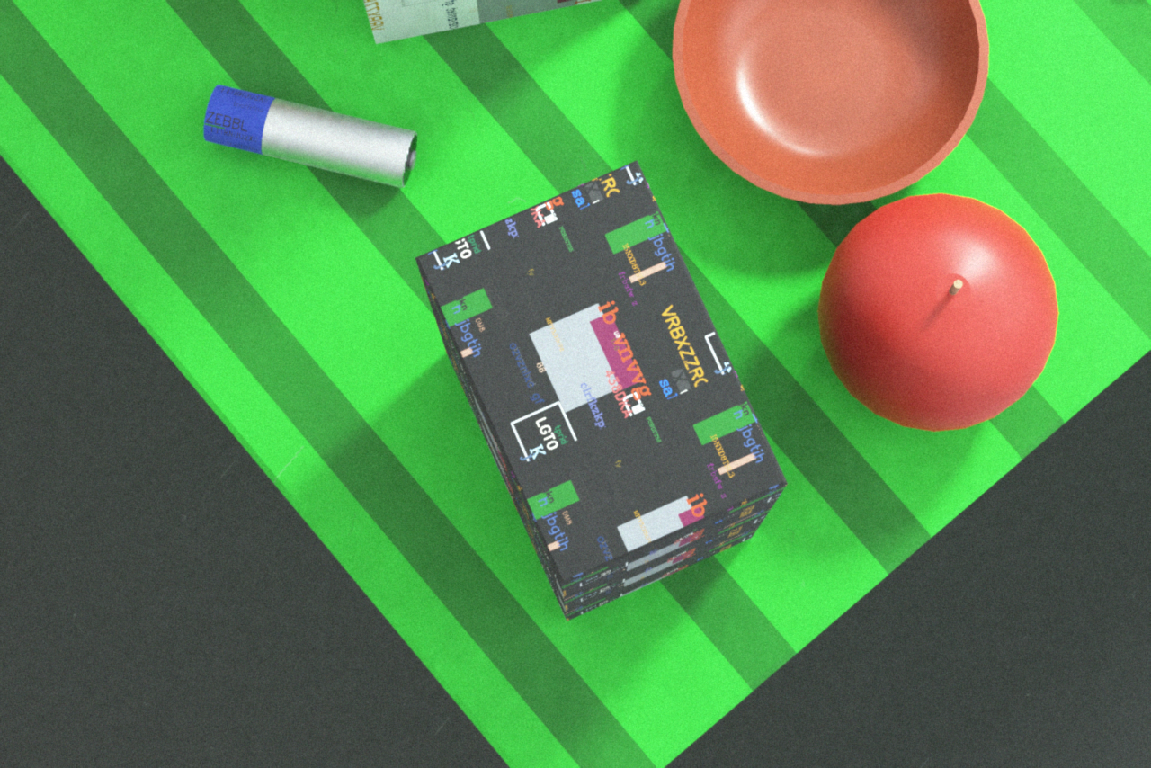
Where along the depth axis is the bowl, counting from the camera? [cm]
approx. 79.6 cm

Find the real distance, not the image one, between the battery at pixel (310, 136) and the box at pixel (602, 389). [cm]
approx. 18.4 cm

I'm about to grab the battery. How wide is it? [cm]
approx. 1.8 cm

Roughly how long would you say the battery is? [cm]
approx. 6.7 cm

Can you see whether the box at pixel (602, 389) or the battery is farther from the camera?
the battery

